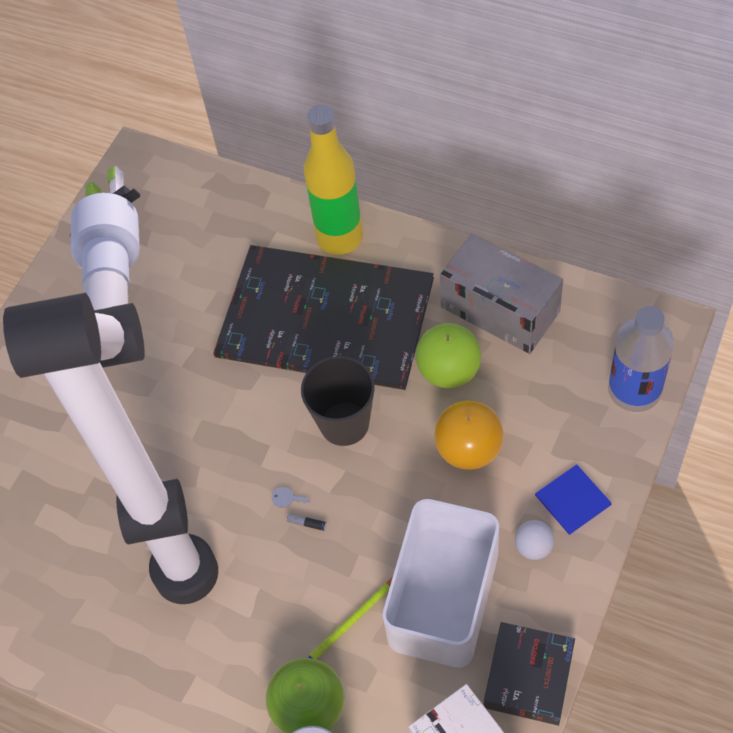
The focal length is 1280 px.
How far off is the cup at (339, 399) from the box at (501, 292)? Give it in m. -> Around 0.23 m, point to point.
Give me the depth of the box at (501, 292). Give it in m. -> The depth is 1.49 m.
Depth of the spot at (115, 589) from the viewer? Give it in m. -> Depth: 1.42 m.
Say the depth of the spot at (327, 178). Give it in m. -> Looks like 1.50 m.
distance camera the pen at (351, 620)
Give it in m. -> Close to 1.37 m.
